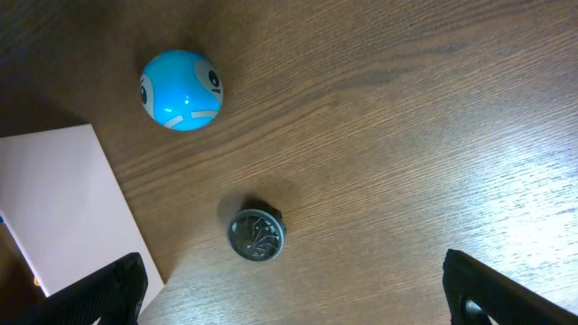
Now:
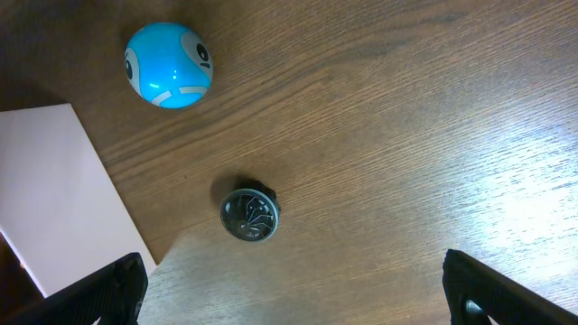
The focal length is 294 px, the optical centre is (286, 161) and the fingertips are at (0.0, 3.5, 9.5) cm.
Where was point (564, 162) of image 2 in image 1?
[566, 188]
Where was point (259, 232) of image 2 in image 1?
[265, 252]
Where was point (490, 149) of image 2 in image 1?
[493, 173]
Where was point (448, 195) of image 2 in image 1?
[452, 218]
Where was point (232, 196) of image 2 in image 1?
[239, 216]
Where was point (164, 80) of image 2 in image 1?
[177, 105]
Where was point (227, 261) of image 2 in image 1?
[231, 280]
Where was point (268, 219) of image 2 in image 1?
[274, 240]
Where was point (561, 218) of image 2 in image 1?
[566, 242]
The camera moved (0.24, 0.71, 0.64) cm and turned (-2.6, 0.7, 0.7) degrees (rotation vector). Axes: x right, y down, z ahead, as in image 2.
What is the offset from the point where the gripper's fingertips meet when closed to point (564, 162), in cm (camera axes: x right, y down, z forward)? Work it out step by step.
Match in image 1: (566, 188)
Lens distortion: small
Without the rotation = (566, 188) rotated by (2.6, -0.7, -0.7) degrees = (559, 171)
Disparity in y = 171 − 162 = 9 px, too small to triangulate
Depth ≈ 22.5 cm
Right of the camera ≈ 21.5 cm
Down from the camera ≈ 0.1 cm
From the fingertips = (right, down, depth) − fingertips = (21.5, 0.1, 22.5) − (0.0, 3.5, 9.5) = (21.5, -3.4, 13.0) cm
Between the fingers? no
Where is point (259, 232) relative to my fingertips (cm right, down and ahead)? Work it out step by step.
Match in image 1: (265, 252)
Lens distortion: small
Without the rotation = (265, 252) rotated by (2.6, -0.7, -0.7) degrees = (263, 238)
Disparity in y = 238 − 232 = 6 px, too small to triangulate
Depth ≈ 25.8 cm
Right of the camera = (x − centre x) × depth ÷ focal length = (259 − 286) × 25.8 ÷ 294 = -2.4 cm
Down from the camera = (y − centre y) × depth ÷ focal length = (232 − 161) × 25.8 ÷ 294 = 6.2 cm
From the fingertips = (right, down, depth) − fingertips = (-2.4, 6.2, 25.8) − (0.0, 3.5, 9.5) = (-2.4, 2.7, 16.3) cm
Between the fingers? no
